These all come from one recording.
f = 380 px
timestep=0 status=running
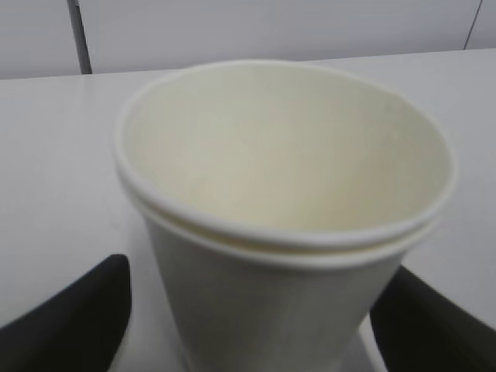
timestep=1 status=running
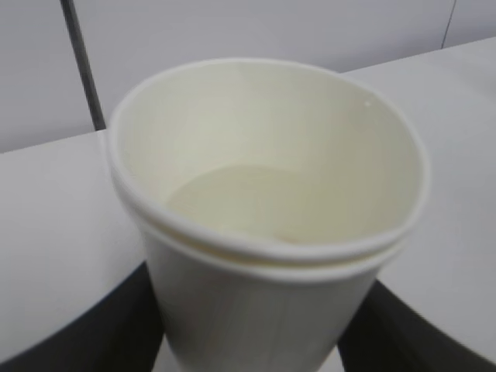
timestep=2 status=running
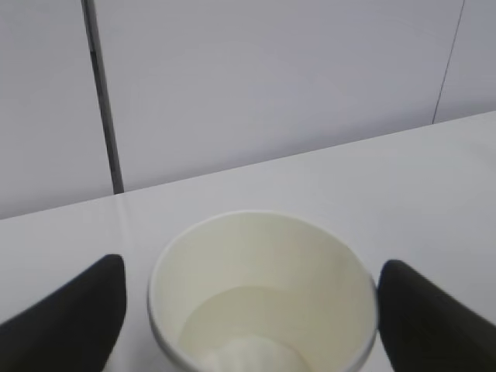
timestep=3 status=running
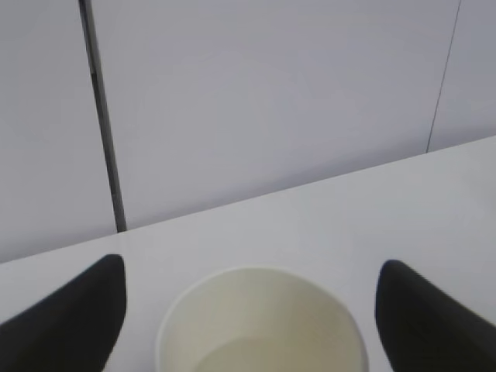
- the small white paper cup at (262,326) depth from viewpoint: 17.9 centimeters
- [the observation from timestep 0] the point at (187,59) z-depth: 34.4 centimeters
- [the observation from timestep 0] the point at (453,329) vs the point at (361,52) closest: the point at (453,329)
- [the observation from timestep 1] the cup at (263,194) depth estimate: 14.3 centimeters
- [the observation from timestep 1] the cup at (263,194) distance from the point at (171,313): 6.3 centimeters
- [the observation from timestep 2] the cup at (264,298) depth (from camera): 18.0 centimeters
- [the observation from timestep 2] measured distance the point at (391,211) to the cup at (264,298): 17.1 centimeters
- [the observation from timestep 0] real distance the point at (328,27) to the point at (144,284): 31.3 centimeters
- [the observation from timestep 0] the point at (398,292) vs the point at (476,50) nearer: the point at (398,292)
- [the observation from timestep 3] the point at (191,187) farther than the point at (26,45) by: 10.7 centimeters
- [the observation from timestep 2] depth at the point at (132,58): 29.1 centimeters
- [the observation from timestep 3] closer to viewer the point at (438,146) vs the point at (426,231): the point at (426,231)
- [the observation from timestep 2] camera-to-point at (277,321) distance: 18.7 centimeters
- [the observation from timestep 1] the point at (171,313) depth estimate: 9.0 centimeters
